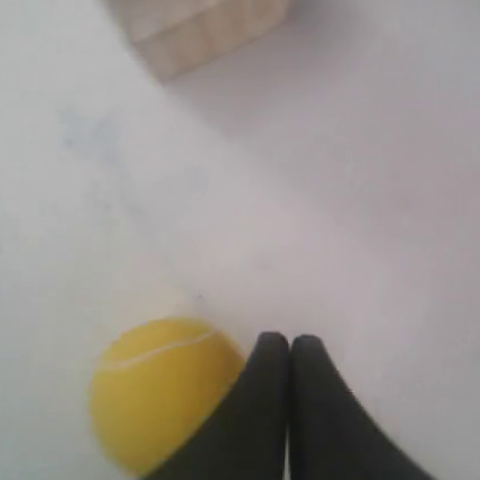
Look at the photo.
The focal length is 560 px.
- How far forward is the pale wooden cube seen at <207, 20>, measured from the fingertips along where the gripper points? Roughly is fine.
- 9 centimetres.
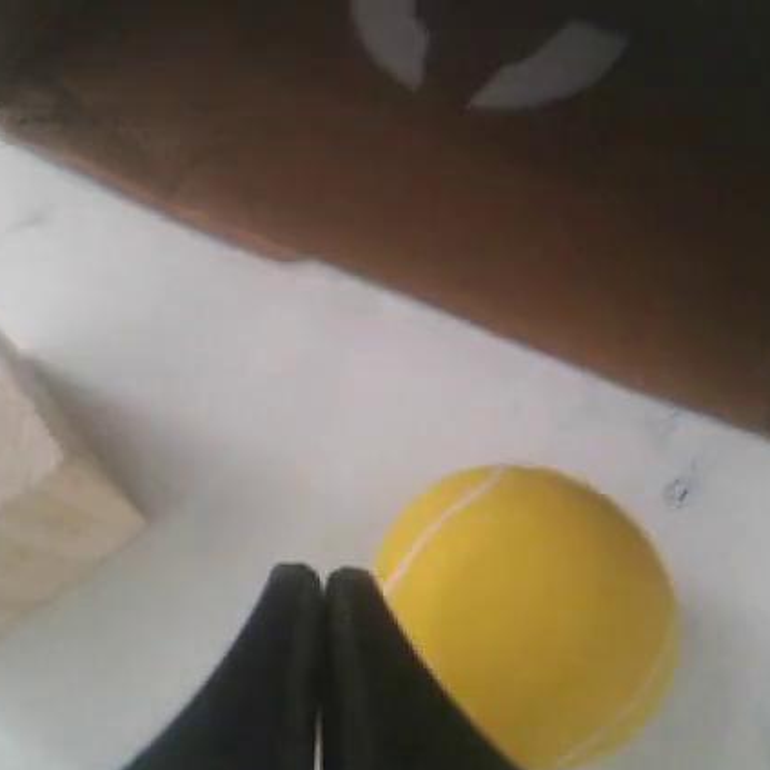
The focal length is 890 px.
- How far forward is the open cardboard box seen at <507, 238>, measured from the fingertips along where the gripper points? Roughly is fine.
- 14 centimetres.
